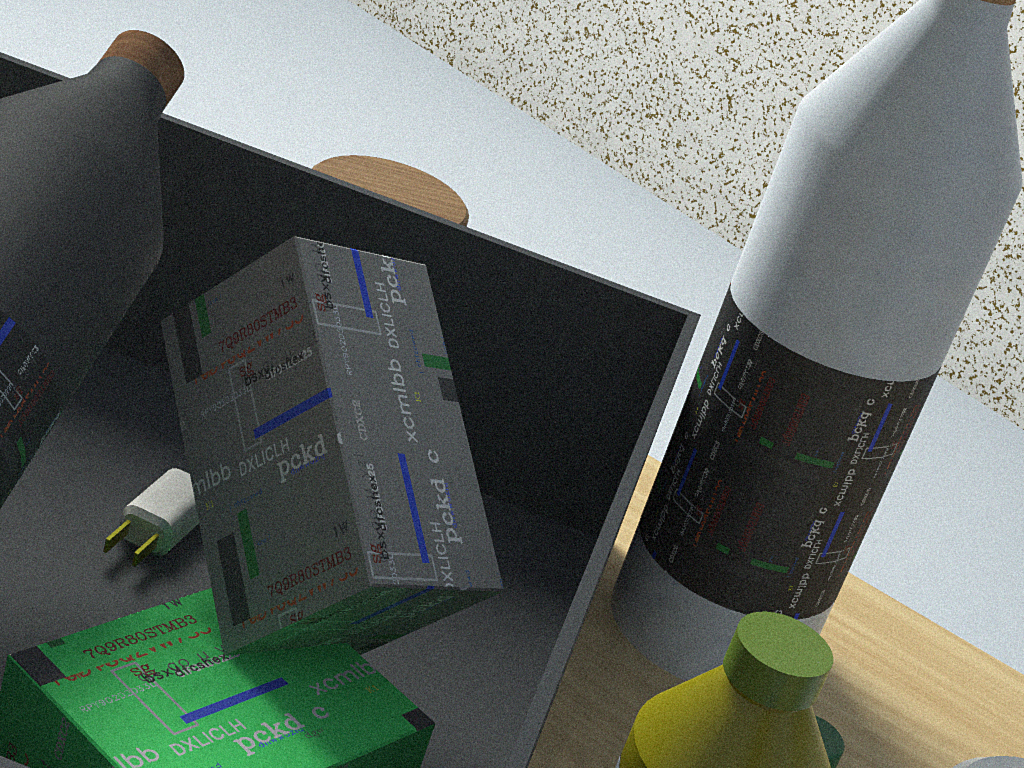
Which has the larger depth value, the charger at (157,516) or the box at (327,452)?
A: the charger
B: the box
A
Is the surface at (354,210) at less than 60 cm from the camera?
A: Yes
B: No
B
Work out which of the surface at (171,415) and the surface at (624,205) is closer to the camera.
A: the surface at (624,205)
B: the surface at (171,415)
B
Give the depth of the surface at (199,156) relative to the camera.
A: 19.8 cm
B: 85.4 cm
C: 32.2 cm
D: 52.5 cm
B
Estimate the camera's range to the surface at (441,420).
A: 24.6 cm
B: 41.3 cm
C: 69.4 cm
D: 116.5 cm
C
